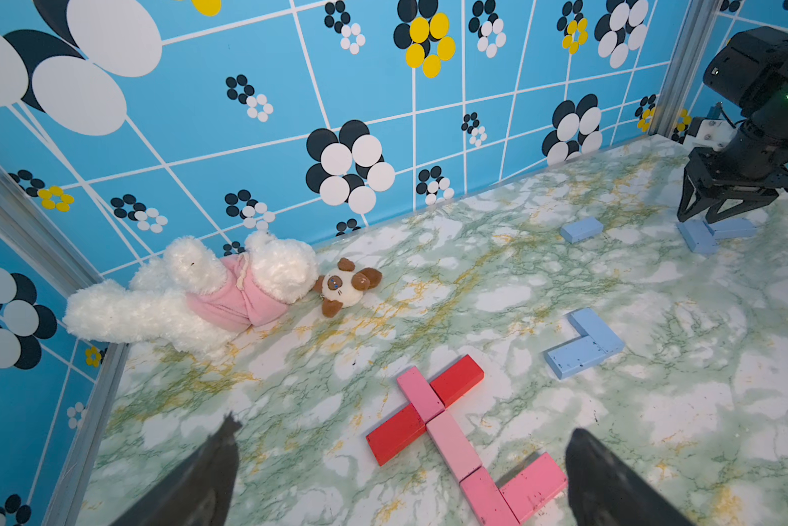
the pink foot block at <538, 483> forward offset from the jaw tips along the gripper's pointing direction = 132 millimetres.
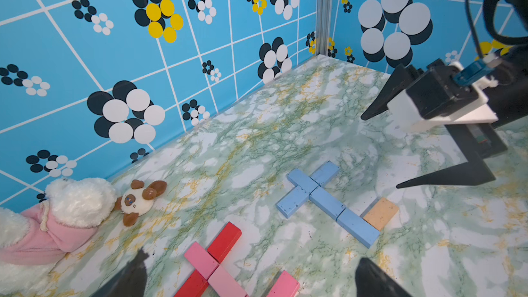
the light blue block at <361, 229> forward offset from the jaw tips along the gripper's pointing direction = 198 millimetres.
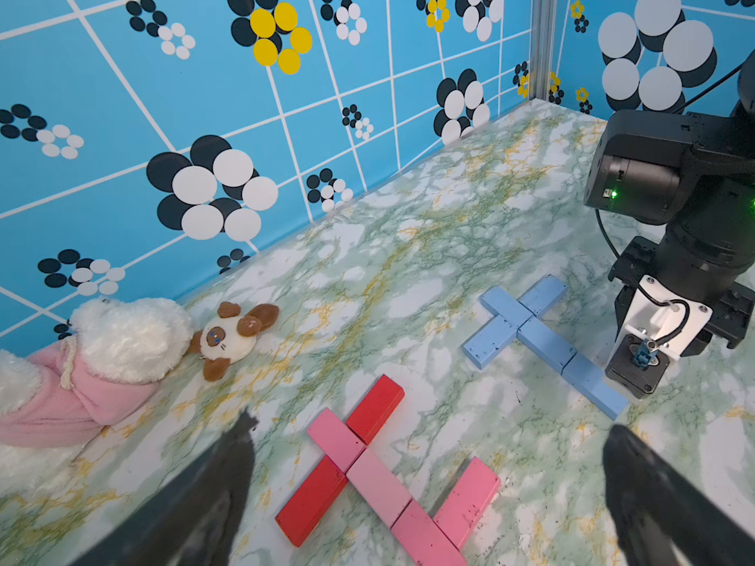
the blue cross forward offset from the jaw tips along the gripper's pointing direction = 279 millimetres.
